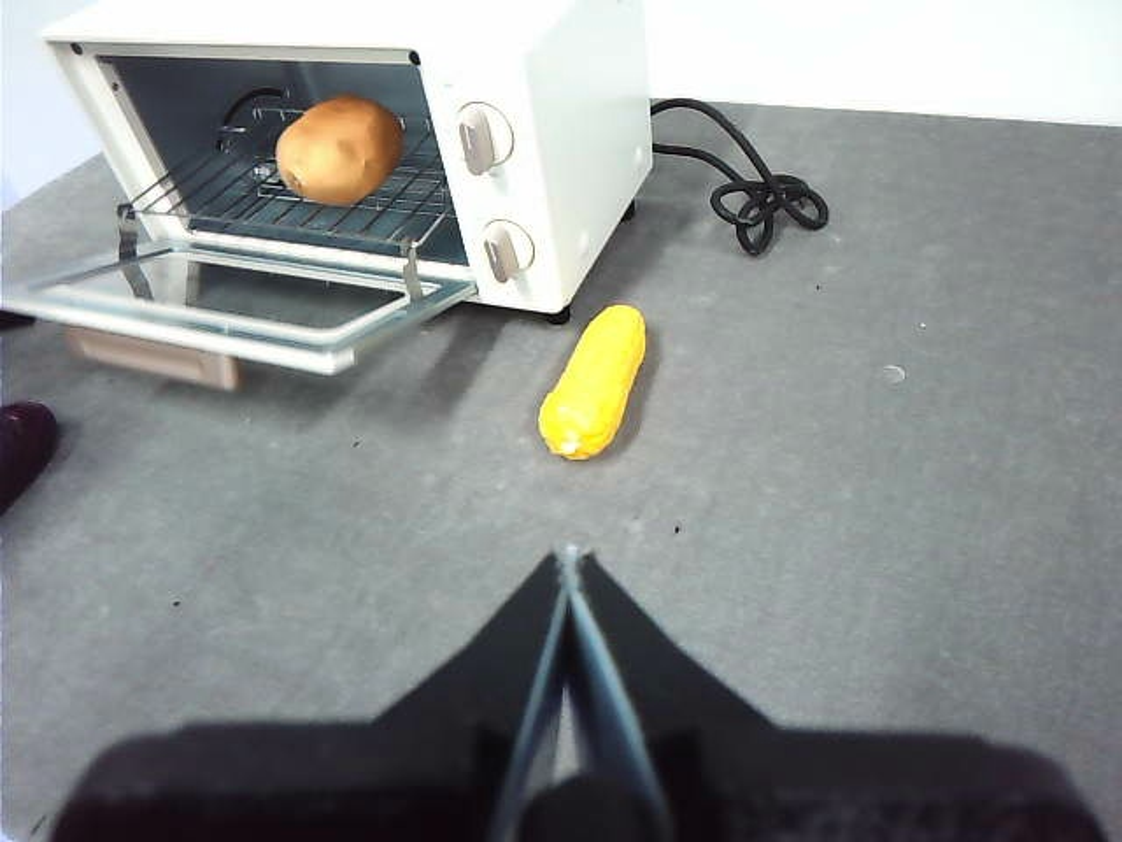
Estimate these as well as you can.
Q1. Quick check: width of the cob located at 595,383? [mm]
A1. 43 mm wide.

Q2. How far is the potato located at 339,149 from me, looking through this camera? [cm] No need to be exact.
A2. Depth: 50 cm.

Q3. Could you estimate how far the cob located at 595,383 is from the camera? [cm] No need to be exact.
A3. 46 cm.

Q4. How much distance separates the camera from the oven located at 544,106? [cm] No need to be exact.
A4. Approximately 45 cm.

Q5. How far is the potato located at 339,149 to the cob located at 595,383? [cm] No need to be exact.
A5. That's roughly 22 cm.

